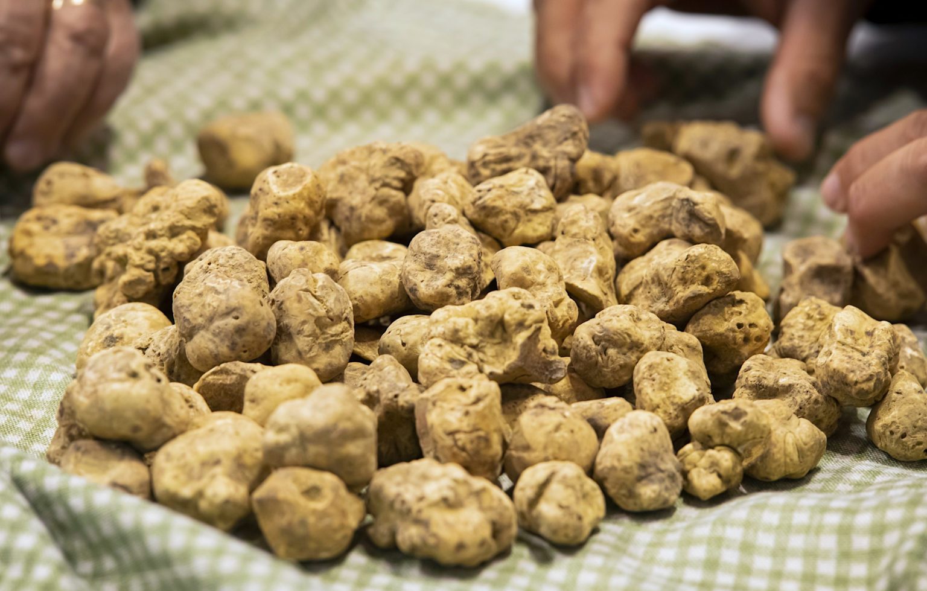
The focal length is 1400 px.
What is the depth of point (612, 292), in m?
0.485
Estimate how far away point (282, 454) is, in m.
0.391
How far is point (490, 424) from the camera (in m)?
0.406
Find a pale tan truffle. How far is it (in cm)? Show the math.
Pixel: (439, 514)
Opposite edges: (367, 495), (515, 530)
Size in pixels = √((515 - 367)² + (530 - 495)²) = 152 px
Physical size ≈ 4.2 cm
Distance from the camera = focal length × physical size / size in pixels = 1400 × 4.2 / 152 = 38.7 cm
